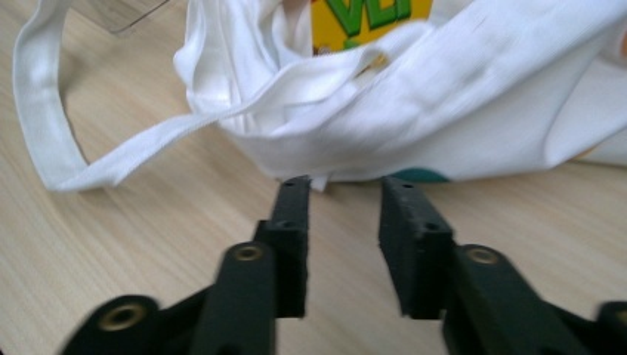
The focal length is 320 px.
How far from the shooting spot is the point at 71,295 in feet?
0.528

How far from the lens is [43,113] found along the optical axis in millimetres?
204

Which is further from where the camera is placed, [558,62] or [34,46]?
[34,46]

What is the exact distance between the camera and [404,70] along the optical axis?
4.95 inches

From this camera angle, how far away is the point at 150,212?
17.8cm

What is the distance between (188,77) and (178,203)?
7.6 cm

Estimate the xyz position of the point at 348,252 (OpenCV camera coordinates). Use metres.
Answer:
(0.018, 0.037, 0.160)

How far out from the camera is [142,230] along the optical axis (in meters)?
0.174

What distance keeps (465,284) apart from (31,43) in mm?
279

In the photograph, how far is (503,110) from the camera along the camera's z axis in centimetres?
13.0

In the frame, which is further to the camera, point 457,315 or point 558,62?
point 558,62

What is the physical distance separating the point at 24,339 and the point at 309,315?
0.450ft

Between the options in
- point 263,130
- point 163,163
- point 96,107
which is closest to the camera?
point 263,130

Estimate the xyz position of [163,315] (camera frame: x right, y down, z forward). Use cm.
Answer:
(-2.8, 2.6, 6.0)

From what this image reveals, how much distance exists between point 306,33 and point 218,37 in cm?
6.3

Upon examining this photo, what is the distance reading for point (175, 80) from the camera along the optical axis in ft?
0.739

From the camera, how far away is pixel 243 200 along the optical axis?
0.178 meters
